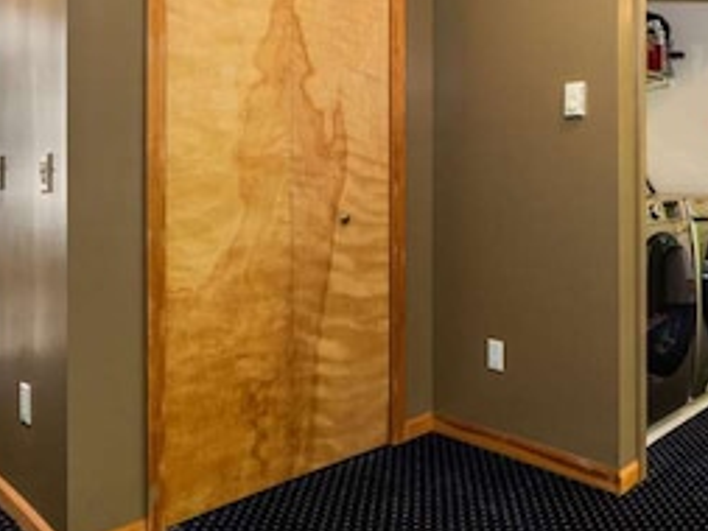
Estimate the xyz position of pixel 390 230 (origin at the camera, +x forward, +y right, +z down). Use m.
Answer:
(2.72, 0.15, -0.15)

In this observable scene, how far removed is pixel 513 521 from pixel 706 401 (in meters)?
1.46

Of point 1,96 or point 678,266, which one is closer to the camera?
point 1,96

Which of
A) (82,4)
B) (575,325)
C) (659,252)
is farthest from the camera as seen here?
(659,252)

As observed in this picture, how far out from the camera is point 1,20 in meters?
2.34

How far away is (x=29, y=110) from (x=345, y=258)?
1.08m

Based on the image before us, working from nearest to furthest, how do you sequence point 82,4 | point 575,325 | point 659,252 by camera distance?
point 82,4, point 575,325, point 659,252

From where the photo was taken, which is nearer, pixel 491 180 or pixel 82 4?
pixel 82 4

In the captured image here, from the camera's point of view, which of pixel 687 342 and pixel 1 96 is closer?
pixel 1 96

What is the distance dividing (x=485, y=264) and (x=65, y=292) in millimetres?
1382

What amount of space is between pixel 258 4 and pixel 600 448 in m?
1.81

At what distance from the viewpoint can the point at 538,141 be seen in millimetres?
2413

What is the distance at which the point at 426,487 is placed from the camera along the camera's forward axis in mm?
2459

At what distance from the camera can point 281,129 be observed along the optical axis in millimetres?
2392

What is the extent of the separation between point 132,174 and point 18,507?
1.04 m

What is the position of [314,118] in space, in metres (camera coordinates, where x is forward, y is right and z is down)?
(2.47, -0.12, -0.51)

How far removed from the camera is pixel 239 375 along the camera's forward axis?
2400mm

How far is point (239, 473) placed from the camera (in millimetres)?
2449

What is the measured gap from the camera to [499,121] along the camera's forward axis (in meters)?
2.53

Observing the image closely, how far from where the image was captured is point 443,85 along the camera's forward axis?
2.73 m

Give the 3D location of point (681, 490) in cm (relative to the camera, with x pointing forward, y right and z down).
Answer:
(232, 108, 72)

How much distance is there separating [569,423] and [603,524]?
372 mm

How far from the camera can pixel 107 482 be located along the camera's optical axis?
2.13m
